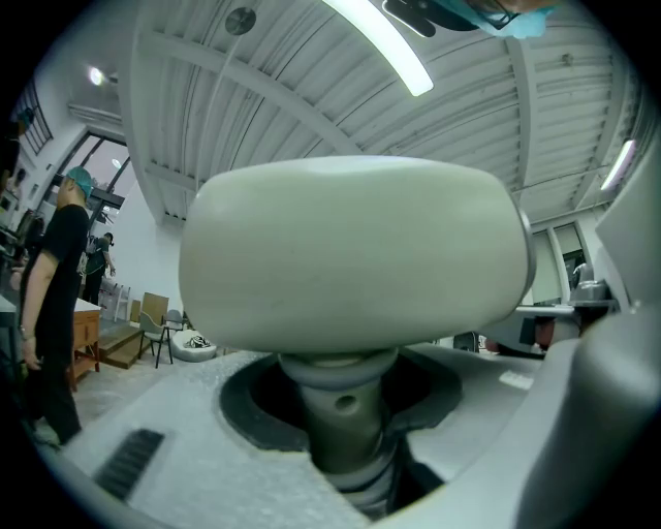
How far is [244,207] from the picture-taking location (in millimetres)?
68

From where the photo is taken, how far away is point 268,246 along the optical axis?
0.217 ft

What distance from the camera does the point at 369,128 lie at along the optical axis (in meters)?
1.33

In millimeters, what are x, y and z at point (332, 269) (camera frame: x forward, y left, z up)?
(67, 2, -3)

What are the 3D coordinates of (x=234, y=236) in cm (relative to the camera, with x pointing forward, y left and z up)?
(6.6, 4.8, 1.3)

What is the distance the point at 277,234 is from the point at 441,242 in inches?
3.04

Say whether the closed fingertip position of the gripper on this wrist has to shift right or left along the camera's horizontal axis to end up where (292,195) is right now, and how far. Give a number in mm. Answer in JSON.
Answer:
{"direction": "left", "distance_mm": 28}

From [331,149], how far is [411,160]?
6.628 feet

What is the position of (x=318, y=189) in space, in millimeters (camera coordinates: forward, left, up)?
(68, 8, 34)

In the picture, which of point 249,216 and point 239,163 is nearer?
point 249,216

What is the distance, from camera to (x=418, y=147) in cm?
144.4

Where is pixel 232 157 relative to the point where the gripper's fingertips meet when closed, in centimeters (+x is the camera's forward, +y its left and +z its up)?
(151.7, 138.9, 146.5)

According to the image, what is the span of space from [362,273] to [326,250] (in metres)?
0.02

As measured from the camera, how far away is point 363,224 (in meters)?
0.07

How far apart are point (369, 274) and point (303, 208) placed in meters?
0.04

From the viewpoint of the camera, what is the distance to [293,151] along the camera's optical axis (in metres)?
1.63

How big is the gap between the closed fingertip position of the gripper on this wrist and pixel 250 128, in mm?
2185

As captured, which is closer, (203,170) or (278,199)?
(278,199)

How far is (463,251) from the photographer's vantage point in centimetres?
6.7

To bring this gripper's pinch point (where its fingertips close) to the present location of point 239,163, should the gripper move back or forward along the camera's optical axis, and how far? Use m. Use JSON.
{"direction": "forward", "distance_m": 1.624}

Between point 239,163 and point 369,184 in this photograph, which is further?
point 239,163

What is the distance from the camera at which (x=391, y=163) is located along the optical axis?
2.75 inches

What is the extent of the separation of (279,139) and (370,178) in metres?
2.09

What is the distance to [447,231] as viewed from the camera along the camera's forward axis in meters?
0.07
